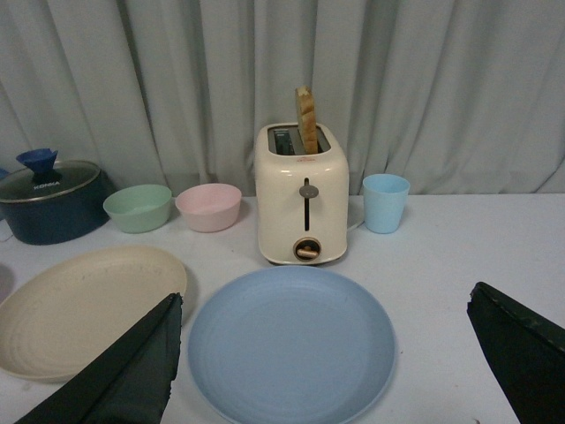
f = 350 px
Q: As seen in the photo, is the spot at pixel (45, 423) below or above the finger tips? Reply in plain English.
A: In the photo, the spot at pixel (45, 423) is below the finger tips.
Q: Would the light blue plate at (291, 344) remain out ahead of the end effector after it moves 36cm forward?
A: No.
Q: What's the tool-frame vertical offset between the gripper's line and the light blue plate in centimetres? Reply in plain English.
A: Approximately 25.6cm down.
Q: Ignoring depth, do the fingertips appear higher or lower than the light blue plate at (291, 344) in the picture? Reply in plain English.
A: In the picture, the fingertips appear higher than the light blue plate at (291, 344).
